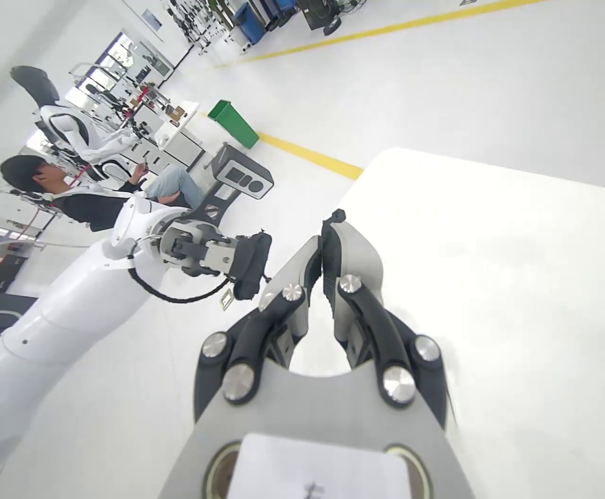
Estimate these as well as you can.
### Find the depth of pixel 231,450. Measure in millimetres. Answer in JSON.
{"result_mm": 49}

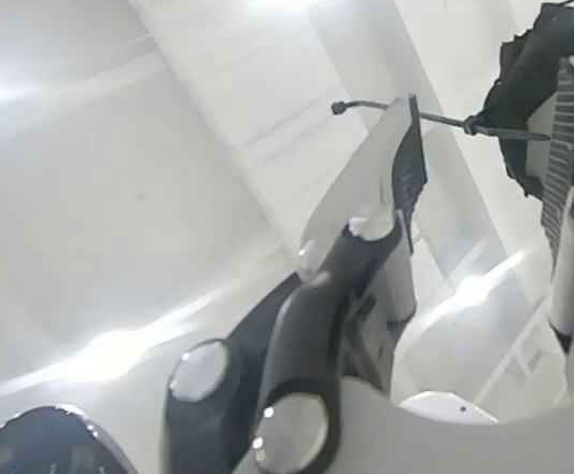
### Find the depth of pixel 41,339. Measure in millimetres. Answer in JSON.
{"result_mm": 4884}

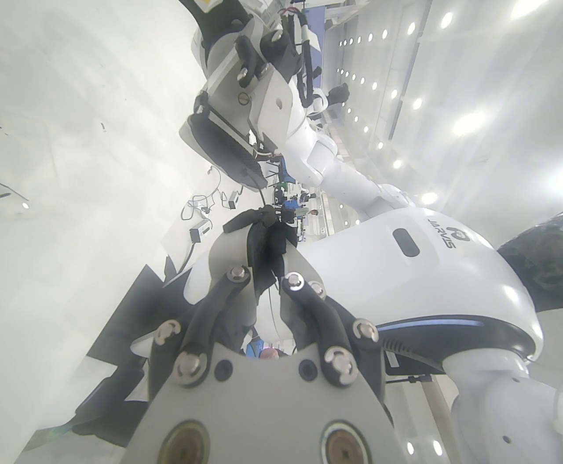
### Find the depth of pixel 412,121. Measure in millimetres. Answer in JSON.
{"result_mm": 4626}

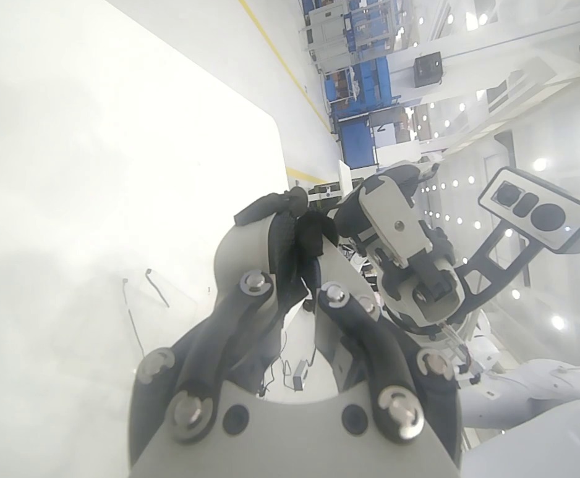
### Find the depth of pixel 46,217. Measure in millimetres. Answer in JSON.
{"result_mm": 247}

